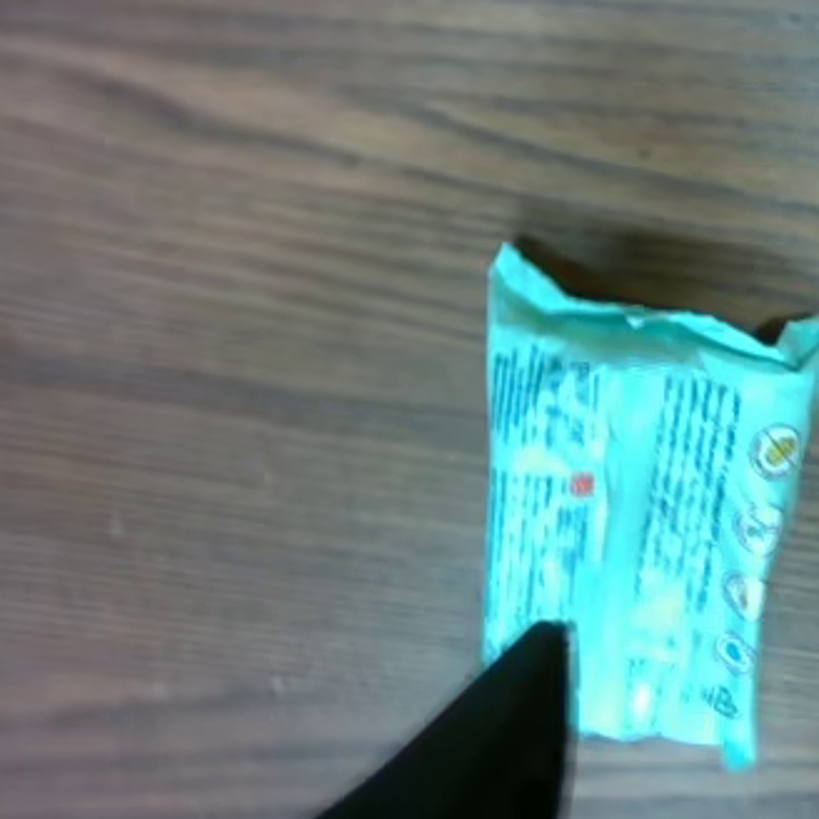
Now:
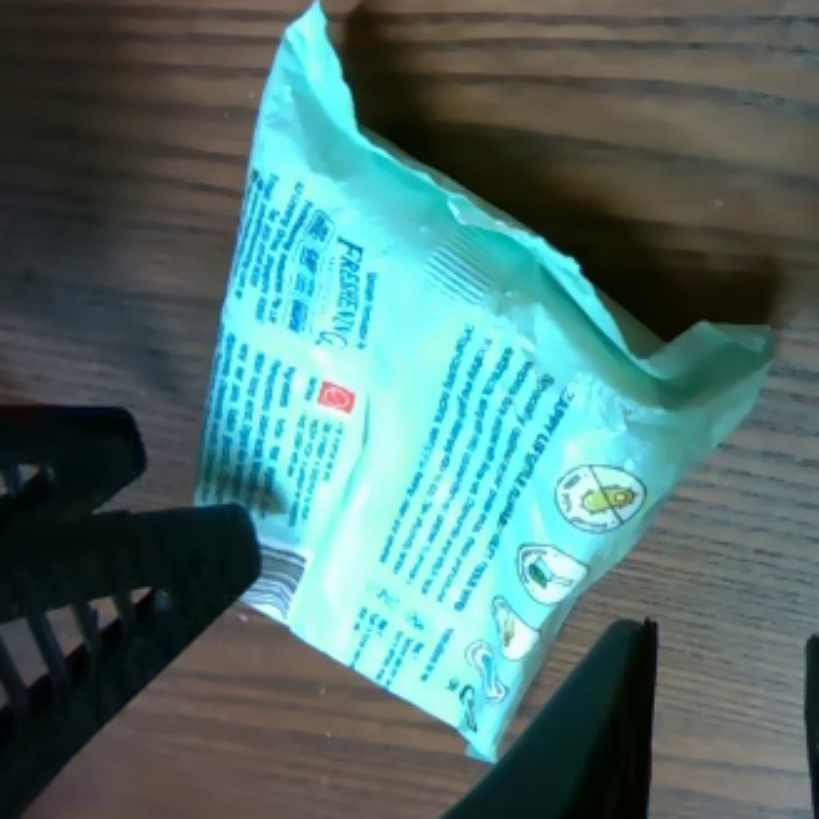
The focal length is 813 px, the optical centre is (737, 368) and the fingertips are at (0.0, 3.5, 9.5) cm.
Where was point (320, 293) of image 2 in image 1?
[563, 408]
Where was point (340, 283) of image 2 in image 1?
[576, 394]
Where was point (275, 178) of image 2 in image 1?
[516, 351]
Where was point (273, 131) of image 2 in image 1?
[503, 327]
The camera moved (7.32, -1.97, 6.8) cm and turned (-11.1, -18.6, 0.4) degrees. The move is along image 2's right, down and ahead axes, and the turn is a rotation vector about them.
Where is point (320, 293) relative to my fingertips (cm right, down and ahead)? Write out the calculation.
Match in image 1: (563, 408)
Lens distortion: small
Corrected for the turn = (563, 408) rotated by (11.1, 18.6, -0.4) degrees = (830, 249)
Parallax in x = 830 - 320 = 510 px
Pixels from centre = 830 - 737 = 93 px
Depth = (focal length * move right - pixels from centre * move ahead) / parallax = (813 * 7.32 - 93 * 6.8) / 510 = (5951.16 - 632.4) / 510 = 5318.76 / 510 = 10.4 cm
Right of the camera = (x - centre x) * depth / focal length = (320 - 737) * 10.4 / 813 = -5.3 cm
Down from the camera = (y - centre y) * depth / focal length = (293 - 368) * 10.4 / 813 = -1.0 cm
Offset = (right, down, depth) - fingertips = (-5.3, -1.0, 10.4) - (0.0, 3.5, 9.5) = (-5.3, -4.5, 0.9) cm
Between the fingers? no
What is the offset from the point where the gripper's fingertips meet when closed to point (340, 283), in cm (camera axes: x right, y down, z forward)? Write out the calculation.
Match in image 1: (576, 394)
Lens distortion: small
Corrected for the turn = (576, 394) rotated by (11.1, 18.6, -0.4) degrees = (843, 235)
Parallax in x = 843 - 340 = 503 px
Pixels from centre = 843 - 737 = 106 px
Depth = (focal length * move right - pixels from centre * move ahead) / parallax = (813 * 7.32 - 106 * 6.8) / 503 = (5951.16 - 720.8) / 503 = 5230.36 / 503 = 10.4 cm
Right of the camera = (x - centre x) * depth / focal length = (340 - 737) * 10.4 / 813 = -5.1 cm
Down from the camera = (y - centre y) * depth / focal length = (283 - 368) * 10.4 / 813 = -1.1 cm
Offset = (right, down, depth) - fingertips = (-5.1, -1.1, 10.4) - (0.0, 3.5, 9.5) = (-5.1, -4.6, 0.9) cm
Between the fingers? no
